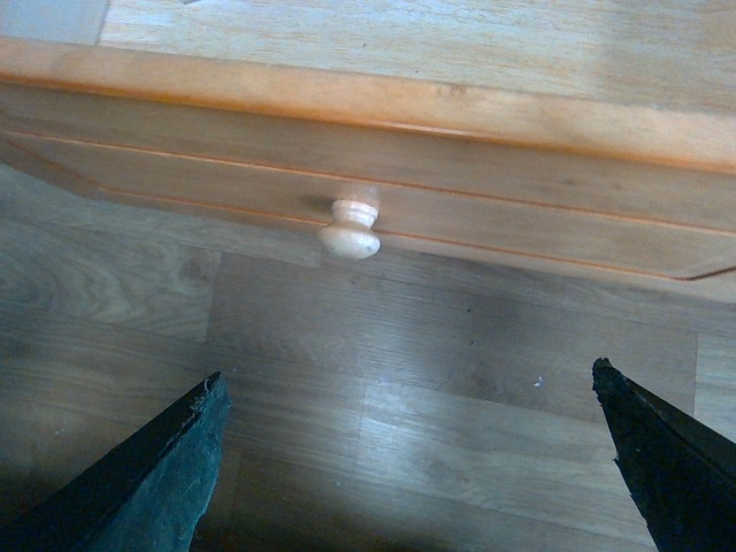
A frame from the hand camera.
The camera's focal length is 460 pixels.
Quick one: is the knob @ (351, 225) leftward of the tool tip?
Yes.
In the direction the gripper is pointing, how far off is the knob @ (351, 225)? Tell me briefly.
Approx. 8.6 centimeters.
